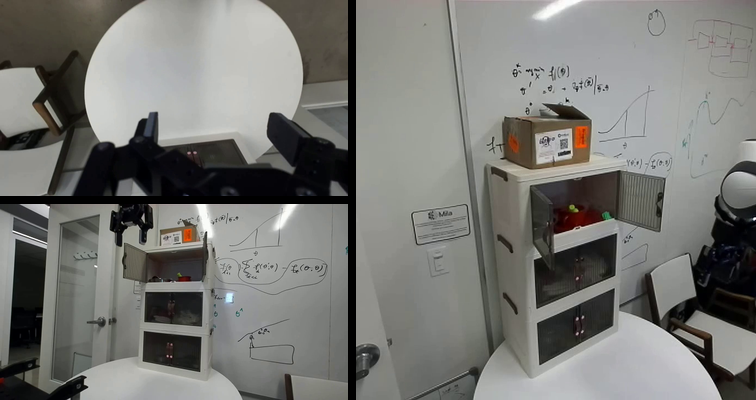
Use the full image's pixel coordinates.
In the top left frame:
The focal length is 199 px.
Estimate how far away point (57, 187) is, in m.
1.122
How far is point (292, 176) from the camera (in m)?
0.079
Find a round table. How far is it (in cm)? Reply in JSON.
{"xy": [195, 67], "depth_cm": 79.2}
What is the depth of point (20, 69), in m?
1.147
